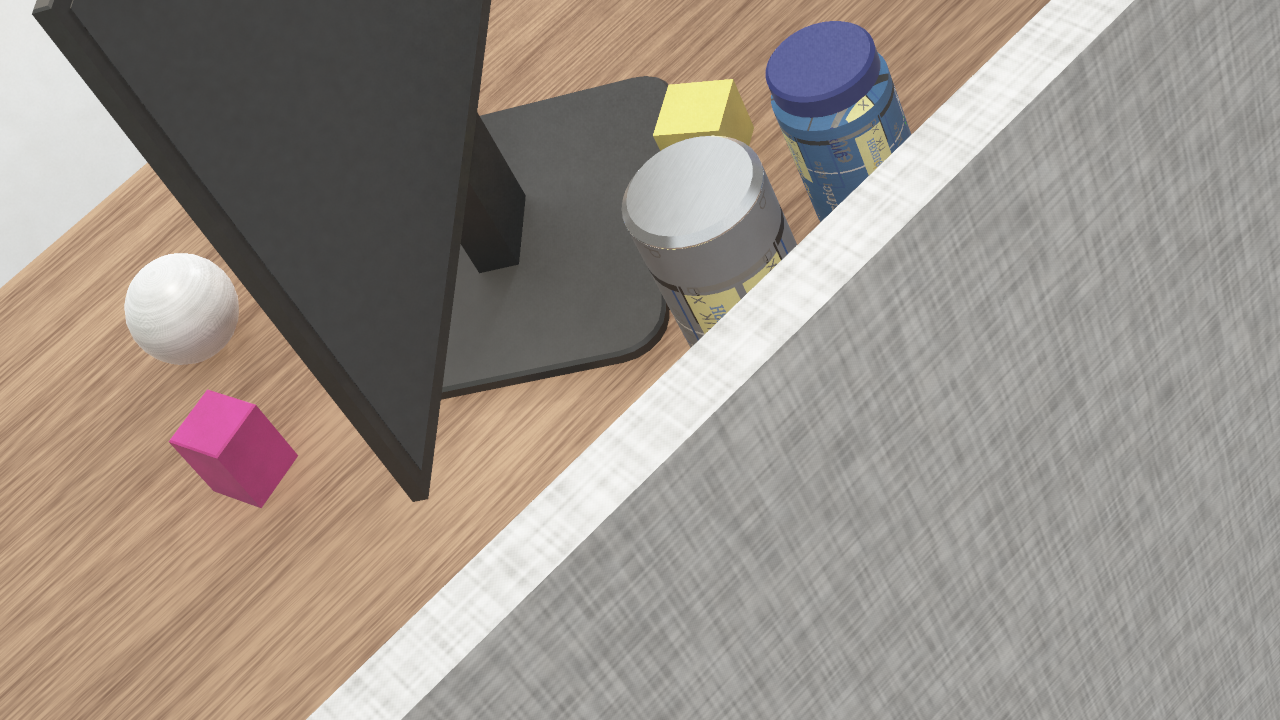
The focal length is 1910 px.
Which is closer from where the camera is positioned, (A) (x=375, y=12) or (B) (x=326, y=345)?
(B) (x=326, y=345)

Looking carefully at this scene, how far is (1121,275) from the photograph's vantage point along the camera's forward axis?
1.809 ft

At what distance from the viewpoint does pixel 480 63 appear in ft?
3.53

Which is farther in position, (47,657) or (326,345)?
(47,657)

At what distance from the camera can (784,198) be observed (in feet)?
3.52

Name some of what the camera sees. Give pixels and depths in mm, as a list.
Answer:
- can (705, 227): 921 mm
- ball (181, 309): 1111 mm

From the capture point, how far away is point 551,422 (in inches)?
40.53

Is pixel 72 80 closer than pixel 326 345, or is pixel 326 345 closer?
pixel 326 345

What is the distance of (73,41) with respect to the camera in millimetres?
677

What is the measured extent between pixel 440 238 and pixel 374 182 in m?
0.07

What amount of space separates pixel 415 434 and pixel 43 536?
0.34 m

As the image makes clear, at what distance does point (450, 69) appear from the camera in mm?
1026

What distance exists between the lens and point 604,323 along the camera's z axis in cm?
104.7

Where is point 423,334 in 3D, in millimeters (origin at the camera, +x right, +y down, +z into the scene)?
(-104, -12, 922)

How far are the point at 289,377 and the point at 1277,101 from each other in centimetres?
69.0

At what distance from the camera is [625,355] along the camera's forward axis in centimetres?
103.1

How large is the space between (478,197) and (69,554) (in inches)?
12.38

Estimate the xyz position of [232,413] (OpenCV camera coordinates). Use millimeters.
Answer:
(-223, 29, 1045)
